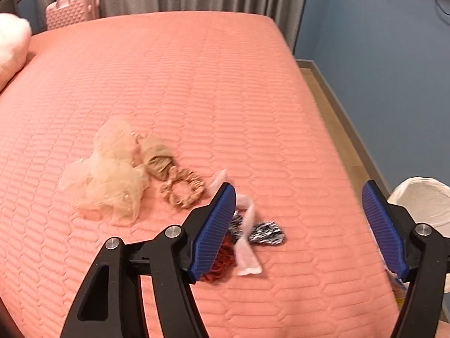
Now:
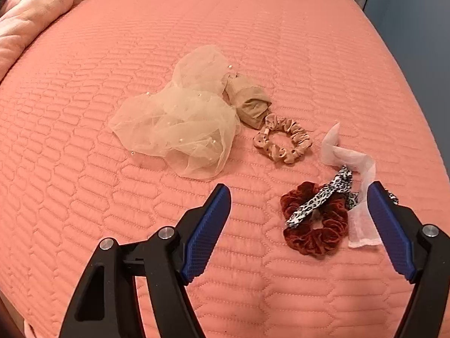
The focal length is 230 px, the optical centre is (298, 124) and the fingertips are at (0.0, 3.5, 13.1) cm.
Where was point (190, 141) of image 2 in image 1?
[111, 197]
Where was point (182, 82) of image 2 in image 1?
[100, 150]
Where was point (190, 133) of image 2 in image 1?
[110, 191]
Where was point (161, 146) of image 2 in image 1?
[95, 201]
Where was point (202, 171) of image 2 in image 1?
[124, 218]
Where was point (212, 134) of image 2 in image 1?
[124, 191]
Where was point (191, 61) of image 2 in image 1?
[104, 132]
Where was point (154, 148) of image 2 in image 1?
[91, 203]
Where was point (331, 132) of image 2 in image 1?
[218, 177]
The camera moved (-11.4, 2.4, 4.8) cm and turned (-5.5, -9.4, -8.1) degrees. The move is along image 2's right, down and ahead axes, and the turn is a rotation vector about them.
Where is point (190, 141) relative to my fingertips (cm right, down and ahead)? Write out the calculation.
Match in image 1: (111, 197)
Lens distortion: too large to triangulate
Depth ~ 23.2 cm
Right of the camera ~ -11.9 cm
Down from the camera ~ 1.9 cm
Offset = (right, down, depth) - fingertips = (-11.9, 1.9, 23.2) - (0.0, 3.5, 13.1) = (-11.9, -1.6, 10.1) cm
Is that point where the fingertips would close? no
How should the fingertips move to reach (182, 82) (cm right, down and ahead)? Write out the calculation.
Match in image 1: (100, 150)
Lens distortion: too large to triangulate
Depth ~ 24.0 cm
Right of the camera ~ -13.6 cm
Down from the camera ~ -4.9 cm
Offset = (right, down, depth) - fingertips = (-13.6, -4.9, 24.0) - (0.0, 3.5, 13.1) = (-13.6, -8.4, 10.9) cm
Is that point where the fingertips would close? no
